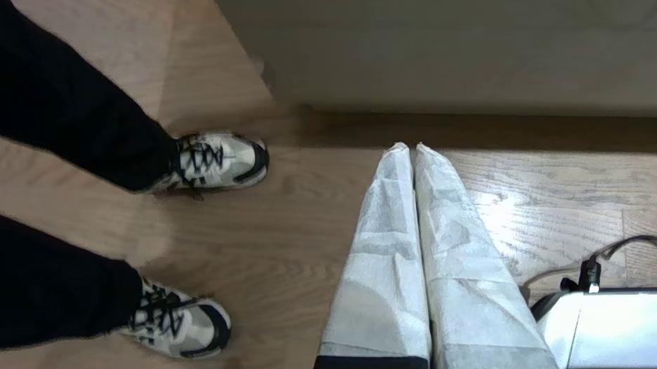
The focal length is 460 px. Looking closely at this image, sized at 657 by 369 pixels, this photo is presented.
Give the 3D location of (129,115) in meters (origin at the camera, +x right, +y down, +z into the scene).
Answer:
(-0.292, -0.104, 0.712)

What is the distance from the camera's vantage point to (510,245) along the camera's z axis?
0.821 metres

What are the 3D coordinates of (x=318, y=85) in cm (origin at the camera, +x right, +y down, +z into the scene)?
(-1.3, -17.0, 78.6)

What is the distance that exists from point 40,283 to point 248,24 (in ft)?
1.345

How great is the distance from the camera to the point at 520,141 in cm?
86.8

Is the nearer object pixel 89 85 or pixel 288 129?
pixel 89 85

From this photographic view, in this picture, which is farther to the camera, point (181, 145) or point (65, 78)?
point (181, 145)

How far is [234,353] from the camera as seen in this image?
0.845 metres

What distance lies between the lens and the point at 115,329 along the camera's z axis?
740 millimetres

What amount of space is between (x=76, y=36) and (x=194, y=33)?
0.881 feet

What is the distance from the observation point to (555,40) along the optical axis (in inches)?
23.15

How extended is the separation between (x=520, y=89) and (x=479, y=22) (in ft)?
0.721

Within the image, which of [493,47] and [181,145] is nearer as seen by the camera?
[493,47]

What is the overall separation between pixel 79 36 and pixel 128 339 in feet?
2.199

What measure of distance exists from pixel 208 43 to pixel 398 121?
45.0 cm

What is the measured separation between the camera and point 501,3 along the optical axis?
52.7 cm

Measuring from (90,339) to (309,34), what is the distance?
695mm

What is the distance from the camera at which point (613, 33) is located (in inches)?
21.85

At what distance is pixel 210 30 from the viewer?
40.33 inches

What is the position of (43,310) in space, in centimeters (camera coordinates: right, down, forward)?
(-33.5, 14.9, 57.3)

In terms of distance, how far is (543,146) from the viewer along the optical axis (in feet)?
2.817
